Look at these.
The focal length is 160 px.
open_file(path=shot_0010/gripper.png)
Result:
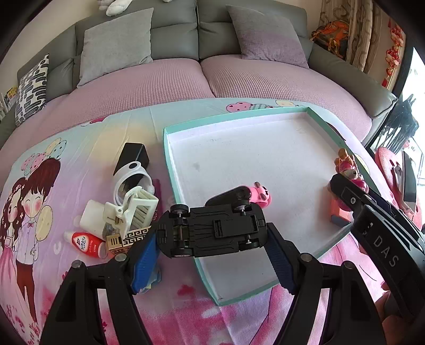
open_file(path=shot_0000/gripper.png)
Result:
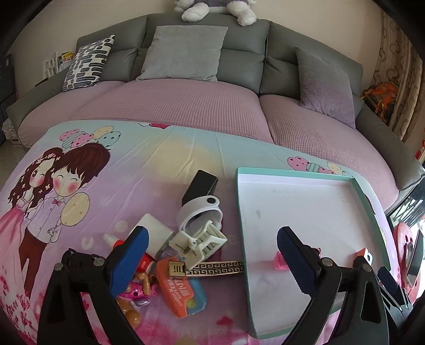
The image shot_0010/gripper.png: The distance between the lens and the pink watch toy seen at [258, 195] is 5.6in.
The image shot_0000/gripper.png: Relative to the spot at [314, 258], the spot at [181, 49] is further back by 20.1in.
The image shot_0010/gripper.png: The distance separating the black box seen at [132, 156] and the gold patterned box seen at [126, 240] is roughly 4.1in.
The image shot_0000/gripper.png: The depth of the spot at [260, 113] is 21.2in.
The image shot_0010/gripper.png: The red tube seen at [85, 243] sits 5.6in from the camera.
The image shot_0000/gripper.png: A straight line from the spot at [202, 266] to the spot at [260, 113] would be 21.7in long.
